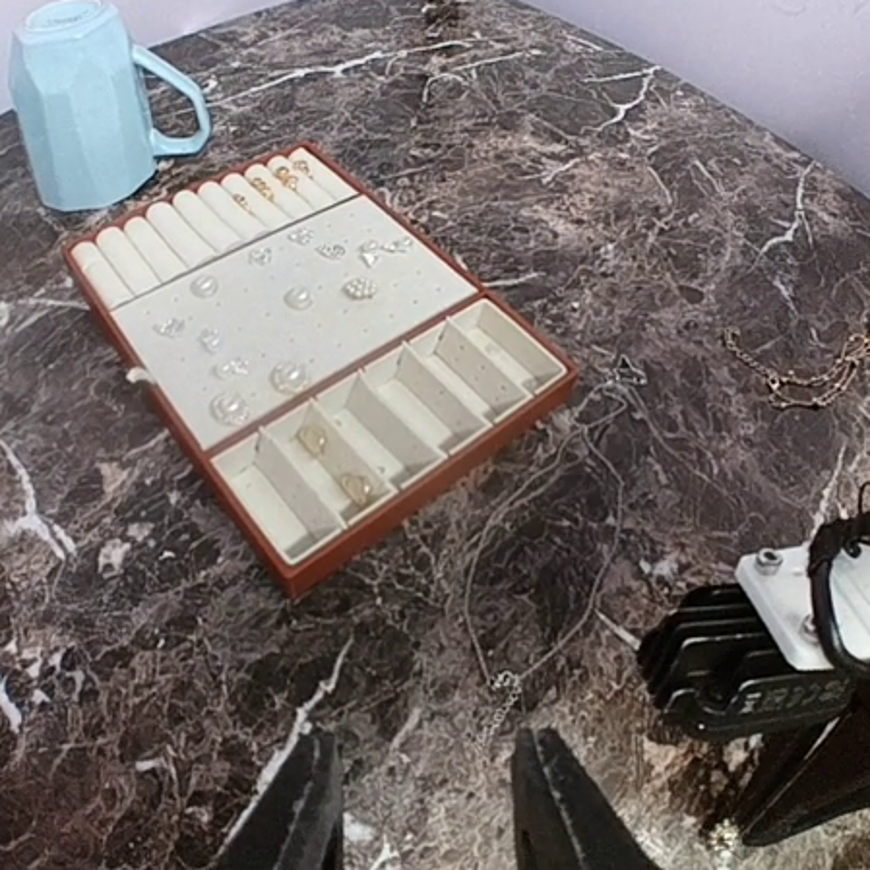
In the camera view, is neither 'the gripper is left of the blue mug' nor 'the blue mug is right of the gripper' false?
No.
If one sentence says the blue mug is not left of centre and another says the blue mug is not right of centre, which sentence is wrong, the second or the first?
The first.
